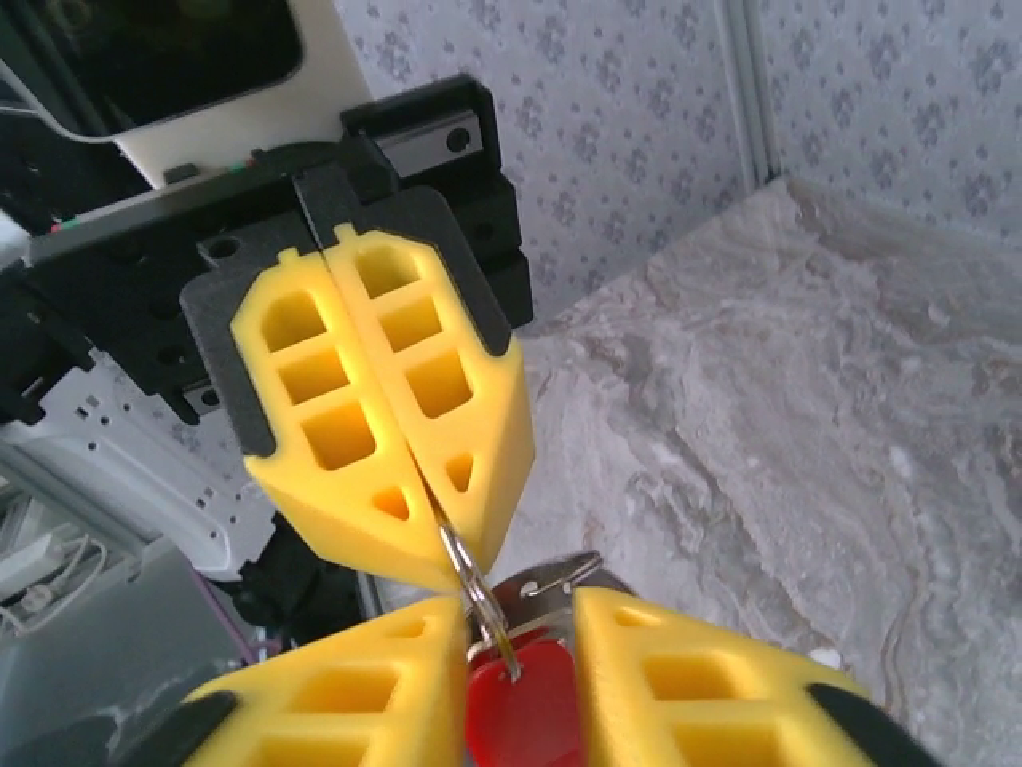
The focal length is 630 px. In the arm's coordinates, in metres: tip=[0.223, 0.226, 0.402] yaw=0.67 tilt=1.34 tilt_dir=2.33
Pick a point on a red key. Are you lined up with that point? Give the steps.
Red key: at (522, 723)
Where the gripper would land if lowered straight down: (569, 686)
Offset right in the picture ≈ -0.010 m
Offset up in the picture ≈ -0.002 m
Picture right, in the arm's axes = (cos(yaw), sin(yaw)) = (cos(0.67), sin(0.67)) = (0.784, 0.621)
Picture up, in the arm's axes = (-sin(yaw), cos(yaw)) = (-0.621, 0.784)
Move = offset right * picture right + offset up * picture up = -0.010 * (0.784, 0.621) + (-0.002) * (-0.621, 0.784) = (-0.007, -0.008) m
Target = tip + move = (0.223, 0.226) + (-0.007, -0.008) = (0.216, 0.218) m
Distance to move = sqrt((-0.007)^2 + (-0.008)^2) = 0.011 m
Lined up (within 0.02 m)? 0.011 < 0.02, so yes
